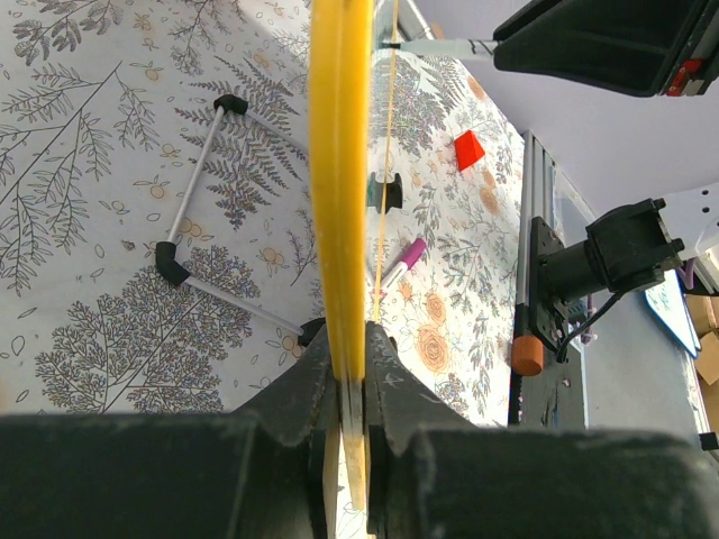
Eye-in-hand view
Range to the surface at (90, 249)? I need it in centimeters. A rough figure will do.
Approx. 24 centimeters.
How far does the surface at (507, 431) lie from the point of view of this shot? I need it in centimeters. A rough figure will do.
Approx. 3 centimeters.
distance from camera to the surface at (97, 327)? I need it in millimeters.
Approx. 231 millimeters.
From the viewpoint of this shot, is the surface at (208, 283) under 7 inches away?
Nope.
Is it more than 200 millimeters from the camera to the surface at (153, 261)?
Yep.
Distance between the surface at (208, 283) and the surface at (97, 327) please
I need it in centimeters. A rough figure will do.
Approx. 7 centimeters.
